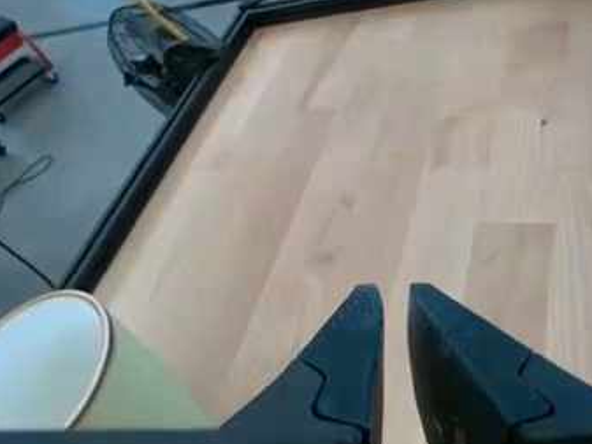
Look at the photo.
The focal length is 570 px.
<question>What depth would a depth sensor at the camera report for the white mug, in cm?</question>
<answer>27.2 cm</answer>
<question>Is the gripper to the left of the white mug in the image?</question>
<answer>no</answer>
